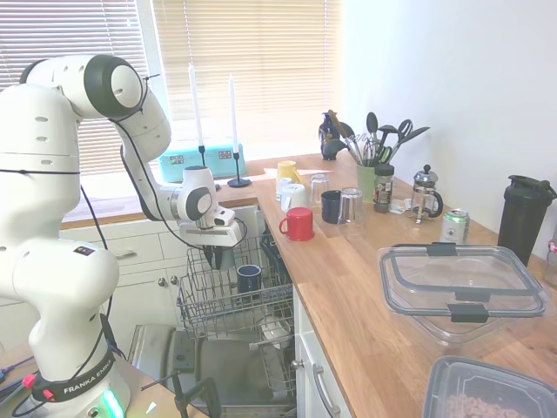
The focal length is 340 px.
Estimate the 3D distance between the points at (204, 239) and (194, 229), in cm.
4.4
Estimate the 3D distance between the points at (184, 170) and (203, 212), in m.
0.138
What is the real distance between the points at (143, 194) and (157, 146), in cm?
19.7
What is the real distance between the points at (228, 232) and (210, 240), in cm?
7.8
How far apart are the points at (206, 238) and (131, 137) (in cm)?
42.8
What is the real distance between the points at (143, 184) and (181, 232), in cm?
25.2
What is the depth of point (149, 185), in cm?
89.8
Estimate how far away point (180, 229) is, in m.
1.080
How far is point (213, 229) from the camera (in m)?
1.046
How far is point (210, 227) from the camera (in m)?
1.037
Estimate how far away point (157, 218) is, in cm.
93.4
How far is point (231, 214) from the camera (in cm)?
102.9
